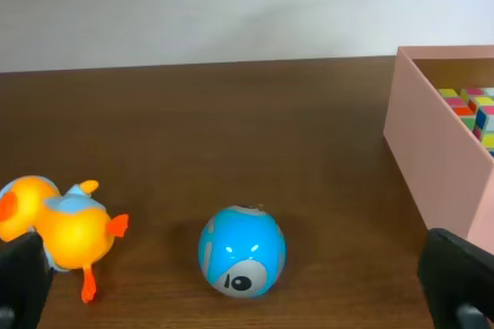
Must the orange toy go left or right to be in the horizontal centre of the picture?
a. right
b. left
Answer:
a. right
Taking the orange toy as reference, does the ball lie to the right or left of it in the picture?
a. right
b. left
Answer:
a. right
